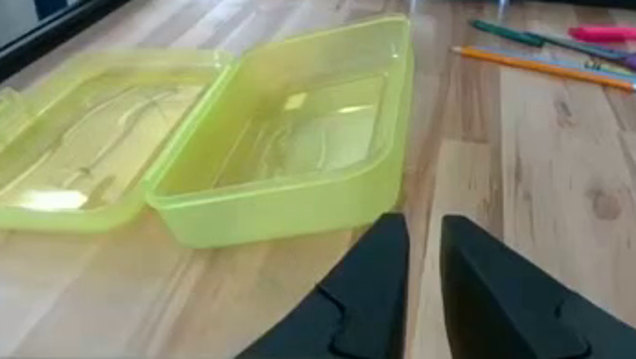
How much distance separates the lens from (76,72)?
0.524 metres

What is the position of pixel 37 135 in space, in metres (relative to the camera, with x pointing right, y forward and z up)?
(-0.200, 0.447, 0.033)

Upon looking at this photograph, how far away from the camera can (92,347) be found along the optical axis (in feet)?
0.955

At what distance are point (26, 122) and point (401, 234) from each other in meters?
0.433

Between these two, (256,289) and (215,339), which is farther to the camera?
(256,289)

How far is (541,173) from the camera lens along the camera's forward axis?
1.300 feet

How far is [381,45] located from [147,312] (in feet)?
0.910

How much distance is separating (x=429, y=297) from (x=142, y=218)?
0.176m

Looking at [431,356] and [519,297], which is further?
[431,356]

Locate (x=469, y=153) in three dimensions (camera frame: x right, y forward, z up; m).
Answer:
(0.110, 0.420, 0.019)

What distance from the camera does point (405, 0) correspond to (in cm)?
69.0

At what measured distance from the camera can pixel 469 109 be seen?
47.2cm

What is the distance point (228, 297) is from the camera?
313 millimetres

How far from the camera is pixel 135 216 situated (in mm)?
367

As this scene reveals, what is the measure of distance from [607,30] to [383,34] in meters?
0.287

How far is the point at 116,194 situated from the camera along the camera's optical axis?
387mm

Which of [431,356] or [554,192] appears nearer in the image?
[431,356]

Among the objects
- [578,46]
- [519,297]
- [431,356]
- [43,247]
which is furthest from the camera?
[578,46]

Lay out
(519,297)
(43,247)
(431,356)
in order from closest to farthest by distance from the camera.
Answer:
(519,297) → (431,356) → (43,247)

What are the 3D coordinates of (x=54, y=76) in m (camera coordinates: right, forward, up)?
(-0.222, 0.523, 0.088)

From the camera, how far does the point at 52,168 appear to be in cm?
41.4

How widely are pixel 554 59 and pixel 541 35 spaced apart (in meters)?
0.063

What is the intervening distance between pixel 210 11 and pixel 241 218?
39.2 centimetres
